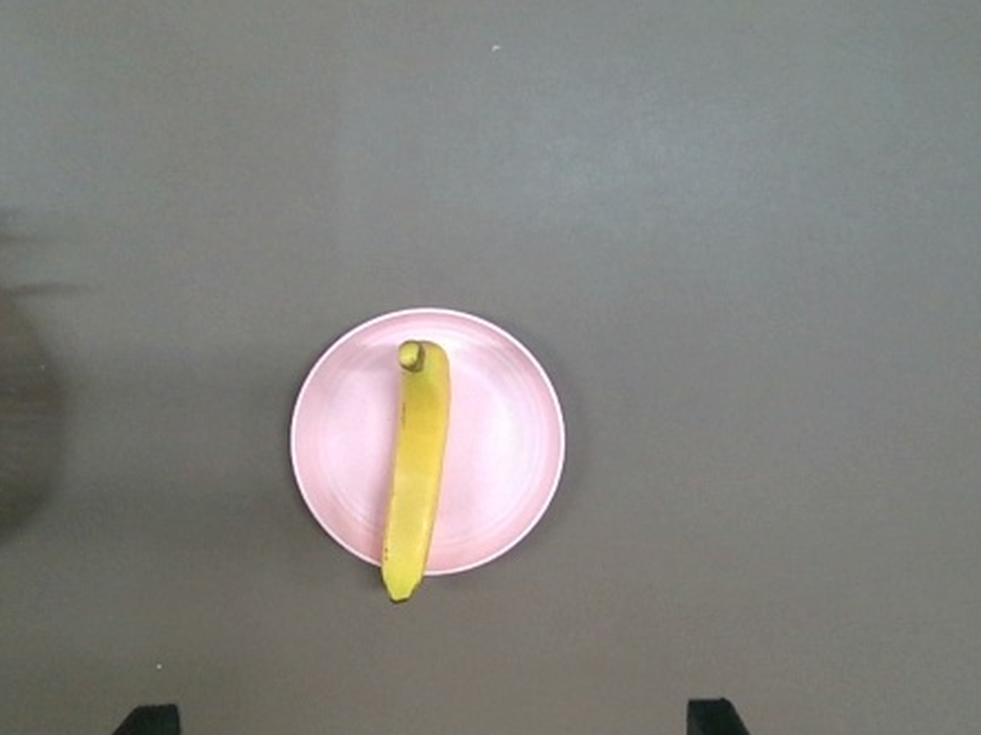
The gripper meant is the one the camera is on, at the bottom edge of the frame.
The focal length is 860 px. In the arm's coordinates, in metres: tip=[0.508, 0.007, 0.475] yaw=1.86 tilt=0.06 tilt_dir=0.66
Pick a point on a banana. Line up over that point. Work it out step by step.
Banana: pixel (426, 386)
Spot straight below the gripper: (458, 380)
Error right in the image ≈ -0.021 m
Error up in the image ≈ 0.003 m
Image right, in the arm's axes = (cos(yaw), sin(yaw)) = (cos(1.86), sin(1.86)) = (-0.285, 0.958)
Image up, in the arm's axes = (-sin(yaw), cos(yaw)) = (-0.958, -0.285)
Move = error right × image right + error up × image up = -0.021 × (-0.285, 0.958) + 0.003 × (-0.958, -0.285) = (0.003, -0.021) m
Target = tip + move = (0.508, 0.007) + (0.003, -0.021) = (0.511, -0.014) m
Distance to move = √(0.003² + (-0.021)²) = 0.021 m
Lined up to begin with (within 0.02 m)? 0.021 ≥ 0.02, so no
